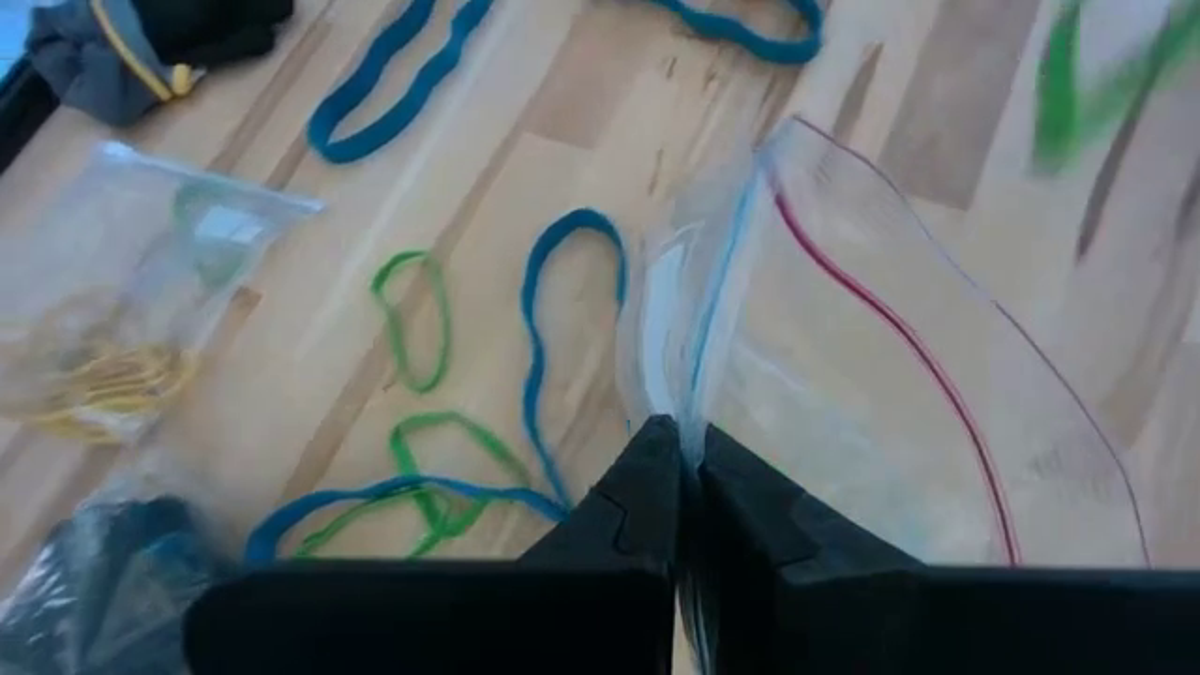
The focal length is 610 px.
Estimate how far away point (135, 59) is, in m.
0.351
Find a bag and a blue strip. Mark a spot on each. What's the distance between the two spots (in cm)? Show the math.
Bag: pixel (126, 269), depth ≈ 34.0 cm
Blue strip: pixel (585, 218), depth ≈ 29.6 cm
Offset in the image plane ≈ 26.2 cm
Depth offset = 34.0 - 29.6 = 4.4 cm
Straight-line distance = sqrt(offset in the image plane^2 + depth offset^2) = sqrt(26.2^2 + 4.4^2) = 26.6 cm
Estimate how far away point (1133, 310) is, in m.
0.244
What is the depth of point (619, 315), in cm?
28.1
